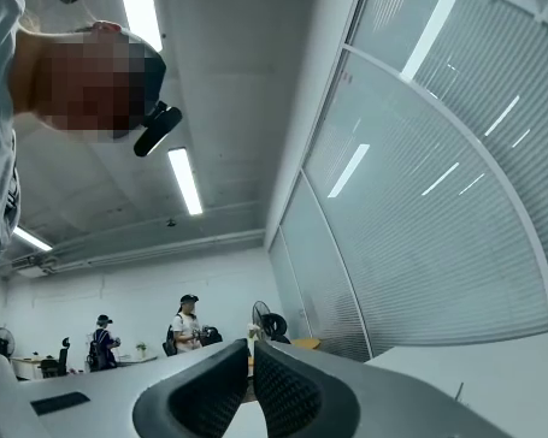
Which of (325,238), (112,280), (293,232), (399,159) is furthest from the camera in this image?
(112,280)

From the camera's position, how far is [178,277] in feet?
12.007

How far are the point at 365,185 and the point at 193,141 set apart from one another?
8.986 ft

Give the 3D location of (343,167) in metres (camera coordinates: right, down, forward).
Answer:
(0.537, -0.398, 1.382)

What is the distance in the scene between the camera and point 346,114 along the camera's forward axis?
124.9cm

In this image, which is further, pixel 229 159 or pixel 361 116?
pixel 229 159

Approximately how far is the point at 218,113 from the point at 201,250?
2.972 meters

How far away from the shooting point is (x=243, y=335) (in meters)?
3.254

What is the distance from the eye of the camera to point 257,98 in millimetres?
2540

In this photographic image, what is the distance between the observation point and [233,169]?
3.571m

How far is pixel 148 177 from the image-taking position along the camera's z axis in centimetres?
308.8

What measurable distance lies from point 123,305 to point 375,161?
16.863 ft

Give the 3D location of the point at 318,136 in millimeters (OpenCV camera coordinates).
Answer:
(416, -762, 1644)

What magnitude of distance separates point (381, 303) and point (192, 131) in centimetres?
324.5

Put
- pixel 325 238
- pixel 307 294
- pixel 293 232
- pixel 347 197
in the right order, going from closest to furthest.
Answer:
1. pixel 347 197
2. pixel 325 238
3. pixel 307 294
4. pixel 293 232

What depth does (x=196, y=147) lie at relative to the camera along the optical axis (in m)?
2.925

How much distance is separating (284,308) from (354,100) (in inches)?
134.94

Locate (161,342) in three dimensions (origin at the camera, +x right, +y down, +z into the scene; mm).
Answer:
(-2352, 2593, 2852)

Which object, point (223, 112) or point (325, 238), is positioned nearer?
point (325, 238)

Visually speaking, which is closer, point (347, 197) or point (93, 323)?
point (347, 197)

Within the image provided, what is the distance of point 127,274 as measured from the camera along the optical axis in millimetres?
3462

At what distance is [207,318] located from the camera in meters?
3.311

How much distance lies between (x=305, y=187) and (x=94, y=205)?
4424mm
